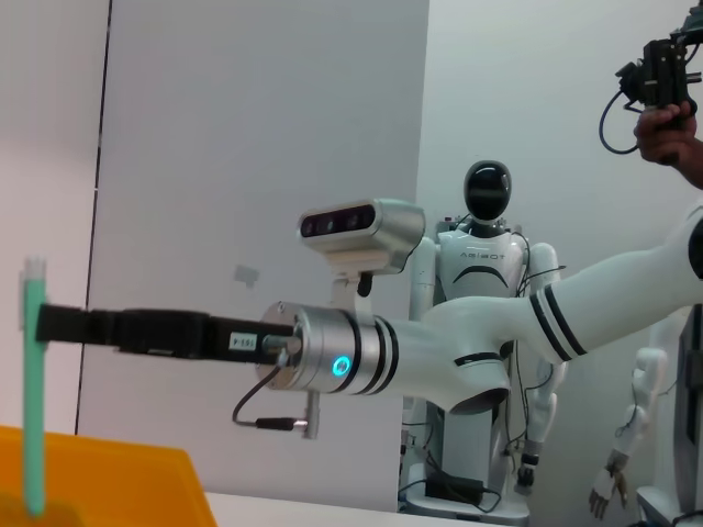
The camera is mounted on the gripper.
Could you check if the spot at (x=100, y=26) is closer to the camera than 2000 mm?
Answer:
Yes.
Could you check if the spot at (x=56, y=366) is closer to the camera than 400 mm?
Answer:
No.
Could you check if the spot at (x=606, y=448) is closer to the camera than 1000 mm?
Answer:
No.
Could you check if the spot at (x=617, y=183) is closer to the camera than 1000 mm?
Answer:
No.
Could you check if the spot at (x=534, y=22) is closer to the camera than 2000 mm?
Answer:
No.
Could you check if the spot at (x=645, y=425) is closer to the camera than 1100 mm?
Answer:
No.
